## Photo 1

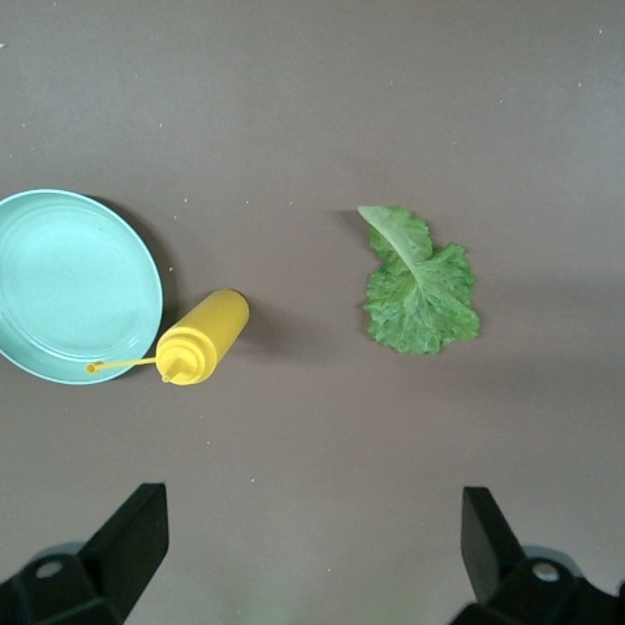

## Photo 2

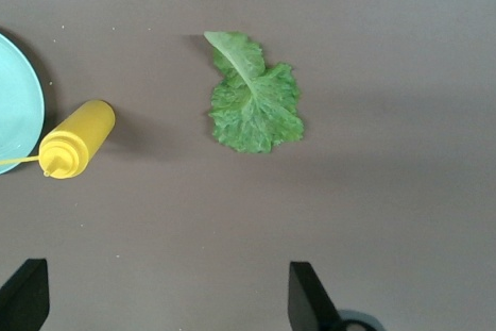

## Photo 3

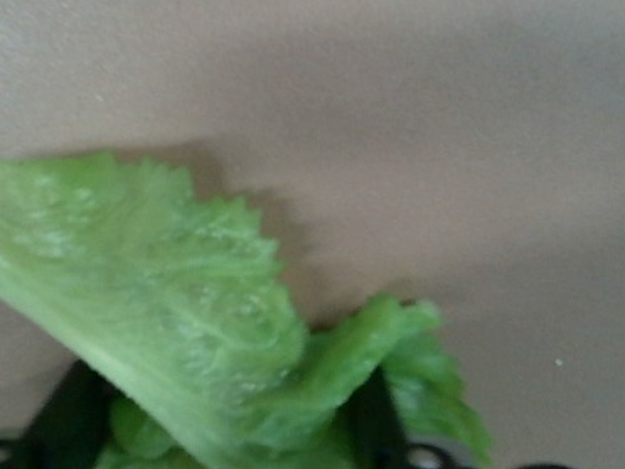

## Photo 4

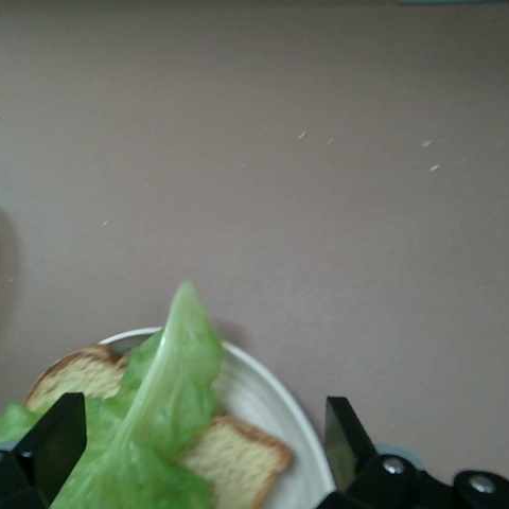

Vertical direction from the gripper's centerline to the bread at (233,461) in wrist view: Down
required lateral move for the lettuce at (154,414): Left
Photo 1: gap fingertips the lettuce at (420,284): 35 cm
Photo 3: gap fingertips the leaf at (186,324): 5 cm
